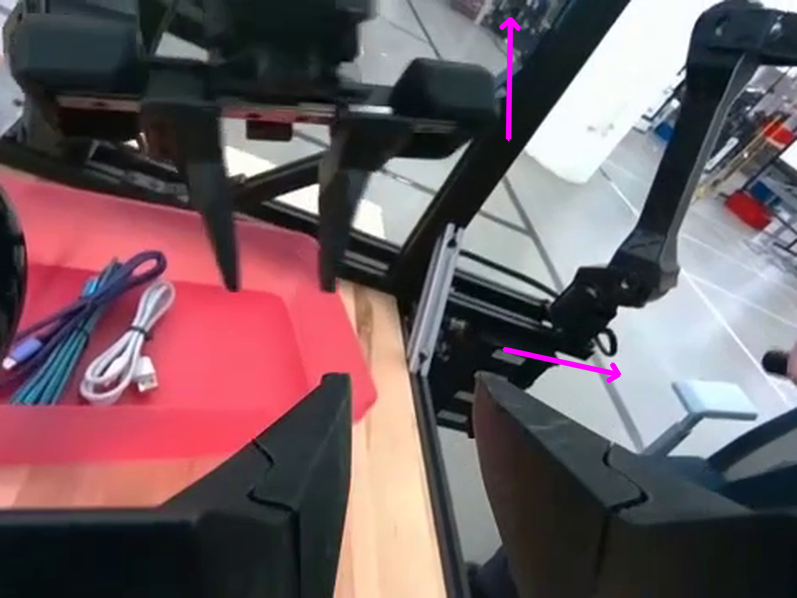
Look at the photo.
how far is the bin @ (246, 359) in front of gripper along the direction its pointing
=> Approximately 0.284 m
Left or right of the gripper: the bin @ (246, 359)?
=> Left
